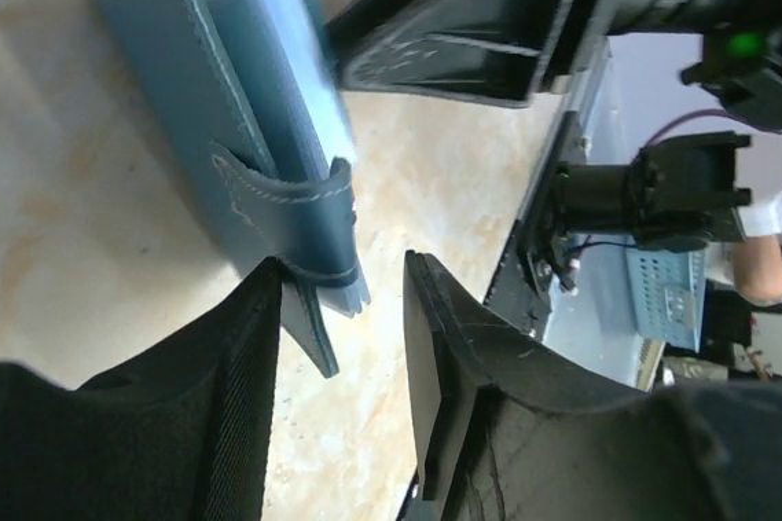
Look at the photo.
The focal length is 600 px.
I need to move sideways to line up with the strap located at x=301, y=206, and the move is 11 mm left.
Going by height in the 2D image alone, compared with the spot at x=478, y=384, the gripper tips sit higher.
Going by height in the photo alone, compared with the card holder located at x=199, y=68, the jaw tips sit lower.
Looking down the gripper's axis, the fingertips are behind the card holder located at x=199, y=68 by 41 mm.
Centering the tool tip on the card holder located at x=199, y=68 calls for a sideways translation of 39 mm left.
